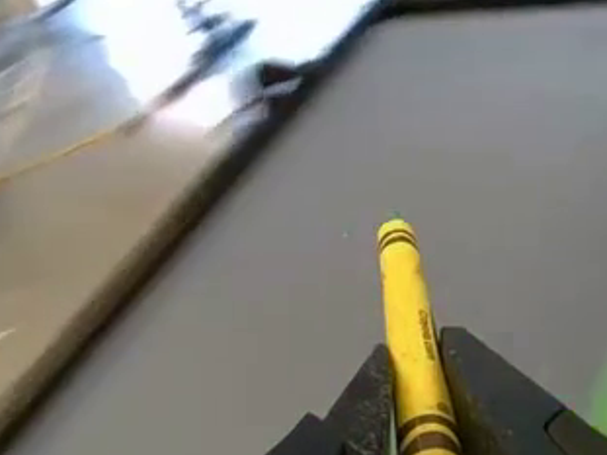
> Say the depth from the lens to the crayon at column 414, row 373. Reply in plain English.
The depth of the crayon at column 414, row 373 is 90 millimeters.
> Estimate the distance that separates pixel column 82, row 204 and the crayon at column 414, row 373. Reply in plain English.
The distance separating pixel column 82, row 204 and the crayon at column 414, row 373 is roughly 2579 millimeters.
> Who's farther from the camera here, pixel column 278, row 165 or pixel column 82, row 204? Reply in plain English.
As for pixel column 278, row 165 and pixel column 82, row 204, the farther away is pixel column 82, row 204.
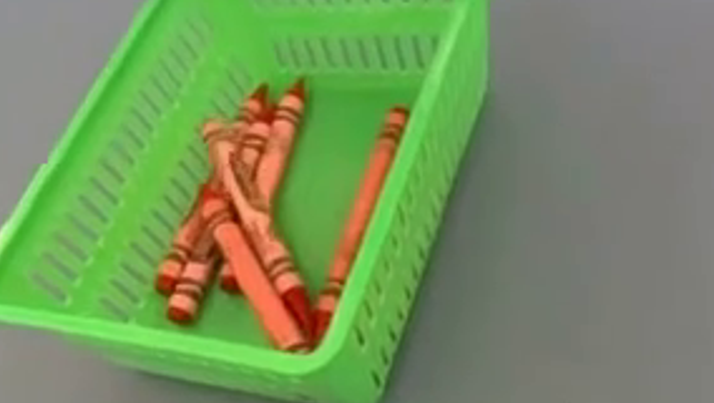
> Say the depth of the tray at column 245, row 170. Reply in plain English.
The depth of the tray at column 245, row 170 is 277 millimeters.
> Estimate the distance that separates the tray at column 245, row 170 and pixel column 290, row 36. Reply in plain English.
The distance separating the tray at column 245, row 170 and pixel column 290, row 36 is roughly 54 millimeters.
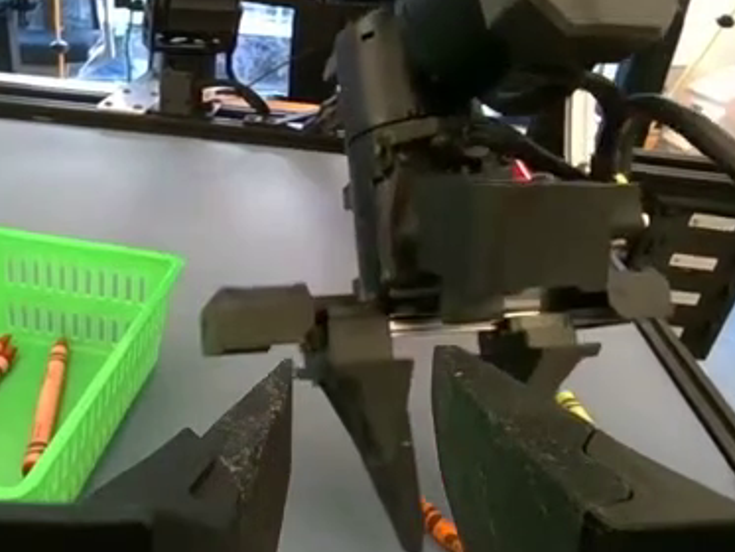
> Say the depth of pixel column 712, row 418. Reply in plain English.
The depth of pixel column 712, row 418 is 352 millimeters.
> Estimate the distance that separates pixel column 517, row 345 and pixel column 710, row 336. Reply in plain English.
The distance separating pixel column 517, row 345 and pixel column 710, row 336 is roughly 567 millimeters.
